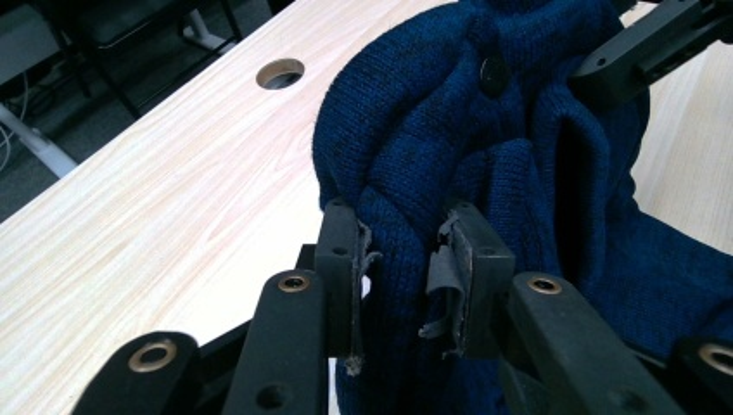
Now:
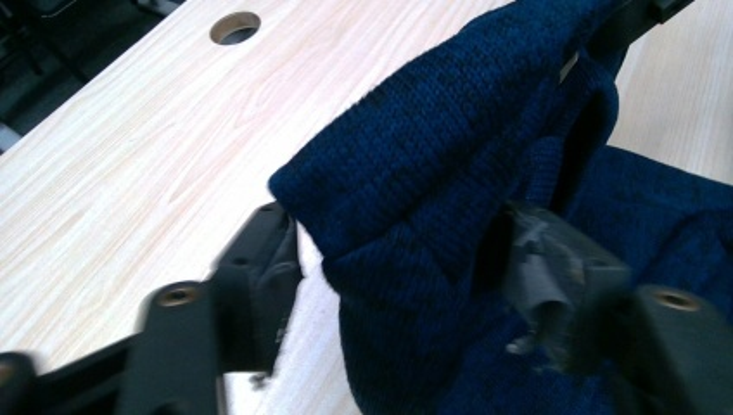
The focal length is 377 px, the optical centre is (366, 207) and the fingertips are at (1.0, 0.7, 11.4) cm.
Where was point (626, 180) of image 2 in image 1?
[660, 254]
